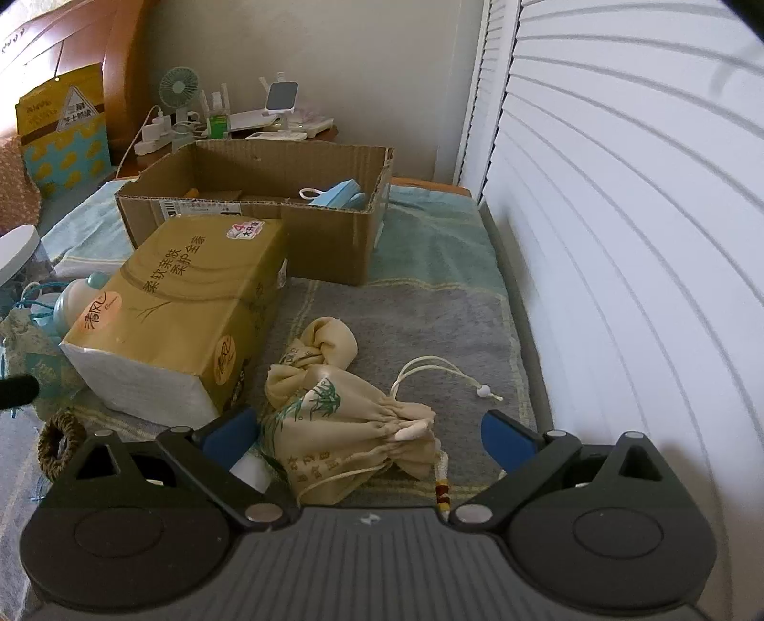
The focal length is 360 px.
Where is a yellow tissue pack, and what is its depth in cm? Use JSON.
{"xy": [182, 305], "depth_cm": 15.7}
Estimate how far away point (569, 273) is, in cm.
20.7
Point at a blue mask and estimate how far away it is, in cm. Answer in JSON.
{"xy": [342, 198], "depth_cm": 27.4}
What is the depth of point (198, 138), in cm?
74.5
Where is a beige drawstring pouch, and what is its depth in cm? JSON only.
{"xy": [342, 430], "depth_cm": 14.3}
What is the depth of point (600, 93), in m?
0.152
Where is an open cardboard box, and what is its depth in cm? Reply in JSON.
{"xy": [330, 234], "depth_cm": 23.3}
